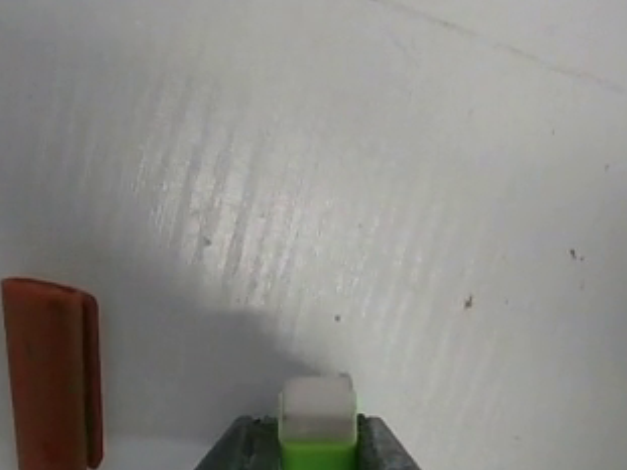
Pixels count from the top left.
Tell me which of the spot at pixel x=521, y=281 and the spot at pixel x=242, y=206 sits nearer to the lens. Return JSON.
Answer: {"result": "spot at pixel x=242, y=206"}
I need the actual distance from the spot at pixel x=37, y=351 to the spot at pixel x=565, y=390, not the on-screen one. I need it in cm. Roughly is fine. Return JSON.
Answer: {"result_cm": 12}
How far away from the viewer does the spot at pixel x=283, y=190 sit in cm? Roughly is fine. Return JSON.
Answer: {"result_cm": 14}
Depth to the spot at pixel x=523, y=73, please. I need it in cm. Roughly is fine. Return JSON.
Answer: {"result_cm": 15}
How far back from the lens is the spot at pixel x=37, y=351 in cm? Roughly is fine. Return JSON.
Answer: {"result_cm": 12}
